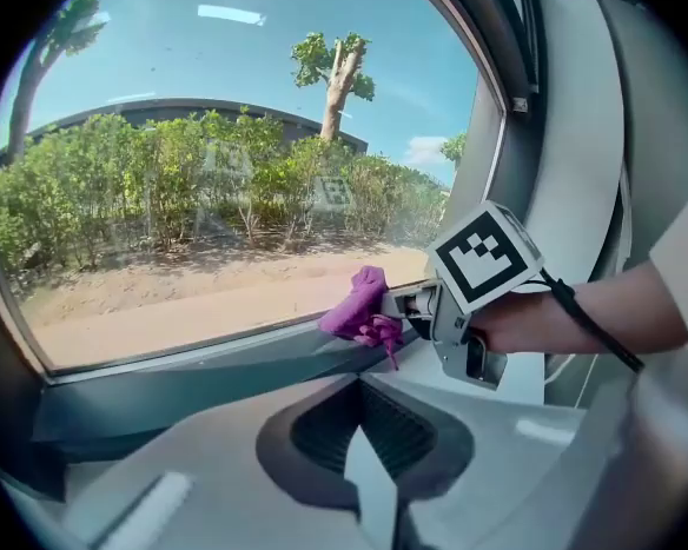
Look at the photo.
<question>From the camera, how far is the cloth at pixel (359, 307)? [cm]</question>
<answer>Estimated at 22.1 cm.</answer>
<question>What's the z-distance of pixel (489, 330) from the camera? [cm]</question>
<answer>13.0 cm or so.</answer>
<question>How far back from the lens is pixel (376, 325)? [cm]</question>
<answer>Roughly 22.8 cm.</answer>
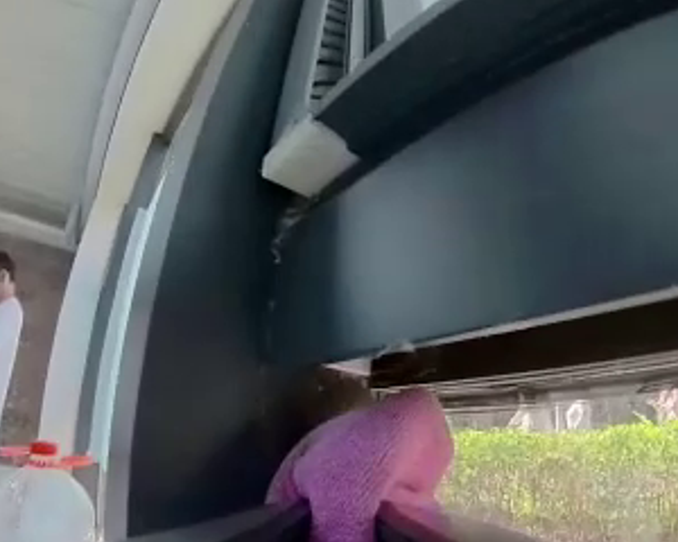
<question>From the camera, how far is pixel (387, 294)? [cm]</question>
<answer>Estimated at 9.3 cm.</answer>
<question>What's the z-distance of pixel (566, 238) from the camera? [cm]</question>
<answer>6.1 cm or so.</answer>
<question>How far back from the lens is pixel (297, 276)? [cm]</question>
<answer>Roughly 13.0 cm.</answer>
